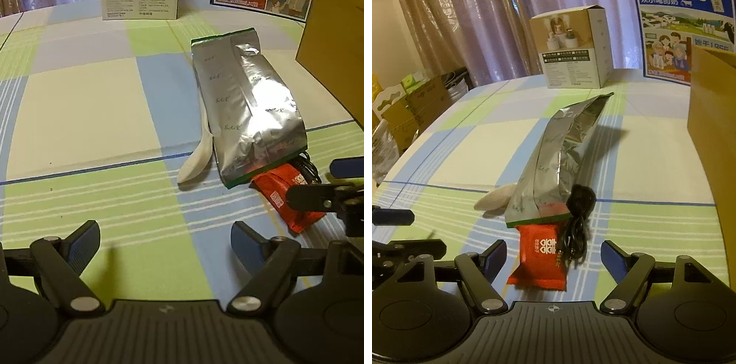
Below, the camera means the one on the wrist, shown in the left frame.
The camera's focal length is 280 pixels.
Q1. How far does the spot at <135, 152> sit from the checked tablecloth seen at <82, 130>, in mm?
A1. around 59 mm

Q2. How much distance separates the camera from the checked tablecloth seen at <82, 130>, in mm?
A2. around 250 mm

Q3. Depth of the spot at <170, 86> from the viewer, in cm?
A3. around 30.1 cm

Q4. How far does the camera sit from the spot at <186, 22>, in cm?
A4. around 41.3 cm

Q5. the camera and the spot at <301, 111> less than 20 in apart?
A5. yes

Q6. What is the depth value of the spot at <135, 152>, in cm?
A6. around 24.1 cm

